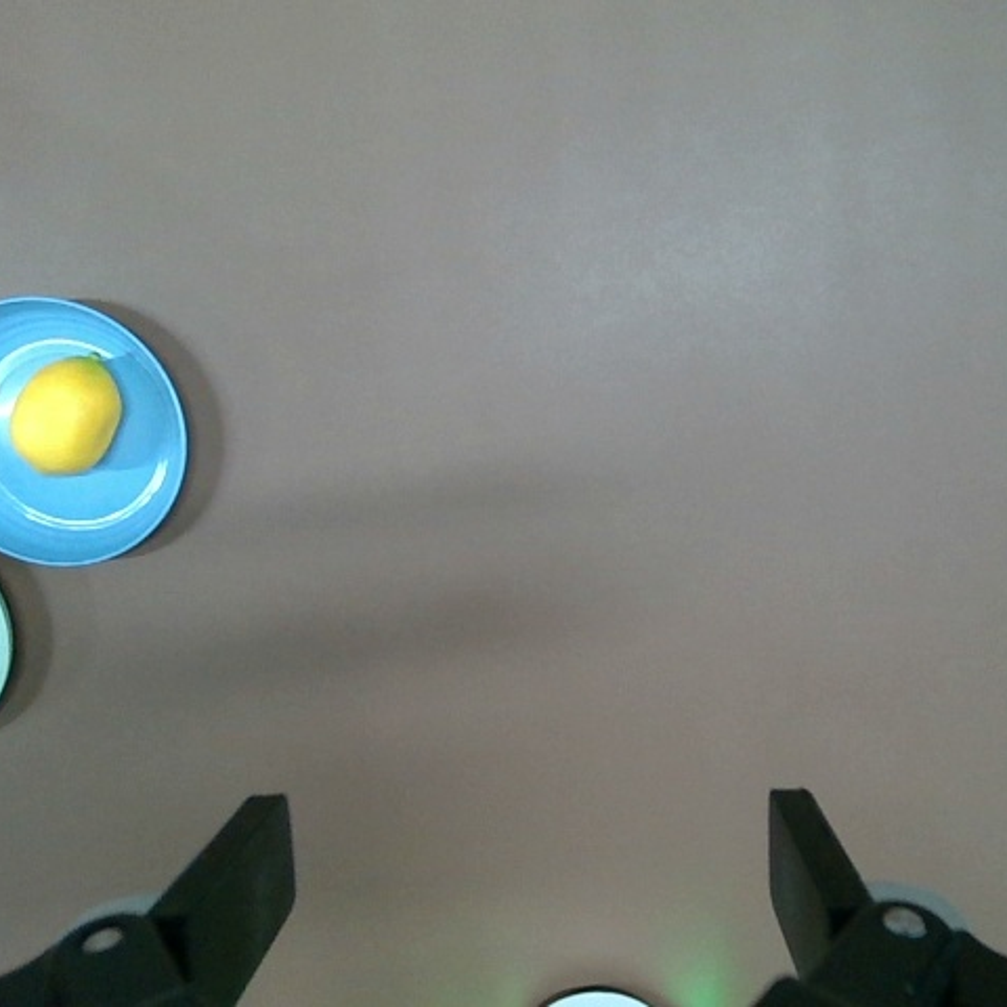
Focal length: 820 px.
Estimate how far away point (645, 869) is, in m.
0.69
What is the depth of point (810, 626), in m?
0.65
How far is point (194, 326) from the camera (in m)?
0.60
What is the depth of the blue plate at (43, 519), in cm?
60.6
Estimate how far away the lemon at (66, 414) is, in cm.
56.8
